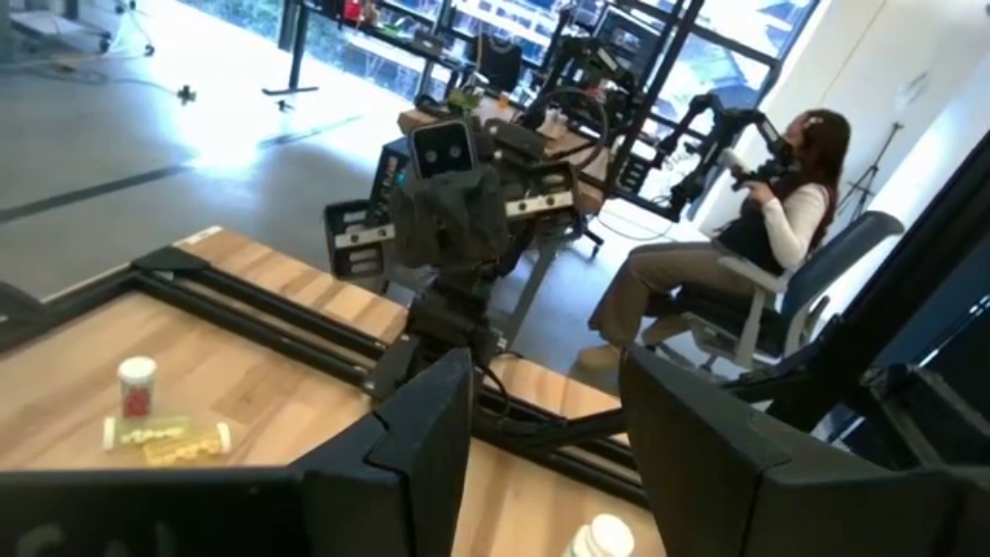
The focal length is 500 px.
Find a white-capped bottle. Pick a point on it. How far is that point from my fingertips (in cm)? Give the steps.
Where the fingertips would meet: at (546, 370), depth ≈ 11.0 cm
White-capped bottle: at (607, 528), depth ≈ 43.2 cm
Ahead = object depth - fingertip depth = 43.2 - 11.0 = 32.2 cm
Right of the fingertips ≈ 8.3 cm
Down from the fingertips ≈ 19.4 cm
Straight-line distance = √(ahead² + right² + down²) = √(32.2² + 8.3² + 19.4²) = 38.5 cm
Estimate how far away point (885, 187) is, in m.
3.83
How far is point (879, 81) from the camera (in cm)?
378.8
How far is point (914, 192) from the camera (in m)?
3.48
